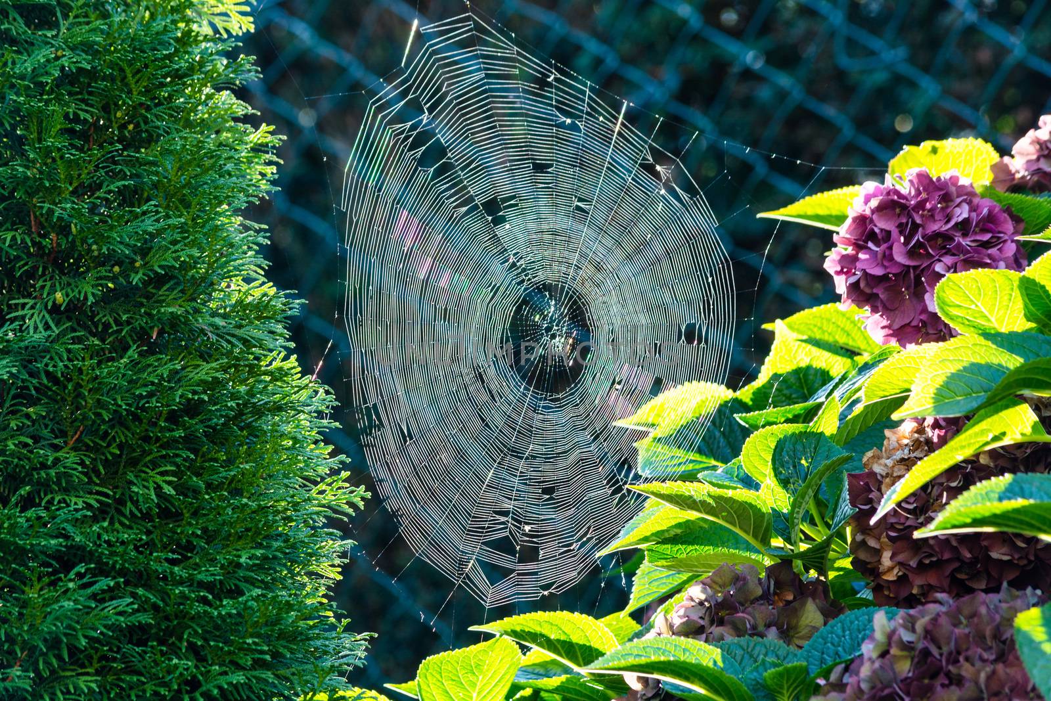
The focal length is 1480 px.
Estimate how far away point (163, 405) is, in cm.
119.0
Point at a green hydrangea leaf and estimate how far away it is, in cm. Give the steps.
Location: (717, 506)
Edge pixels: (633, 485), (770, 525)
Apparent size = √((770 − 633)² + (525 − 485)²) = 143 px
Physical size ≈ 10.1 cm
Distance = focal length × physical size / apparent size = 1480 × 10.1 / 143 = 104.5 cm
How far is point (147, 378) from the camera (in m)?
1.181
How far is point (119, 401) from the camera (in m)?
1.166
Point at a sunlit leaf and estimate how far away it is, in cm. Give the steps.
Location: (819, 208)
Edge pixels: (760, 217), (860, 194)
Apparent size = √((860 − 760)² + (217 − 194)²) = 103 px
Physical size ≈ 8.6 cm
Distance = focal length × physical size / apparent size = 1480 × 8.6 / 103 = 123.6 cm
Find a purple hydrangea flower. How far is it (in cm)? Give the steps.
Location: (917, 250)
Edge pixels: (844, 299), (993, 202)
Apparent size = √((993 − 844)² + (299 − 202)²) = 178 px
Physical size ≈ 13.1 cm
Distance = focal length × physical size / apparent size = 1480 × 13.1 / 178 = 108.9 cm
